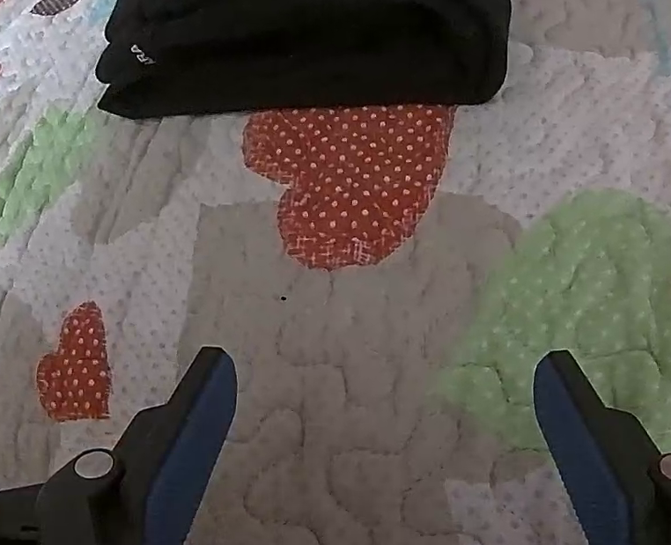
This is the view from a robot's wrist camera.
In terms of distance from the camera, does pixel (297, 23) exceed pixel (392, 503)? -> Yes.
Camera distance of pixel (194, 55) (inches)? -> Approx. 8.0 inches.
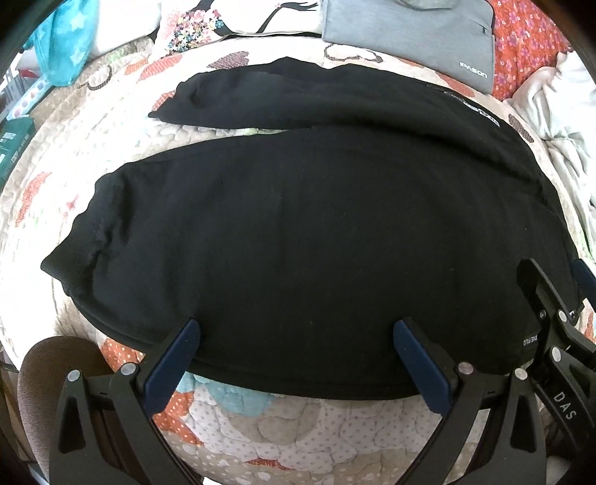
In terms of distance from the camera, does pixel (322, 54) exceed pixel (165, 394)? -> Yes.
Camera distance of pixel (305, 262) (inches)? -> Approx. 4.7 inches.
